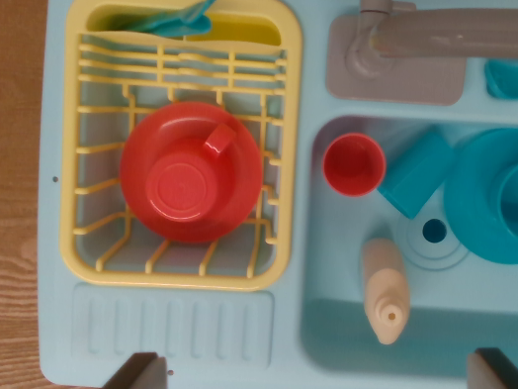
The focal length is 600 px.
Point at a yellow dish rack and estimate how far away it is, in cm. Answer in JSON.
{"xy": [123, 74], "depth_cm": 41.3}
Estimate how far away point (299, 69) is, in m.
0.370
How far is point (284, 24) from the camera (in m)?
0.369
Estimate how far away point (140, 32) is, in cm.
38.5
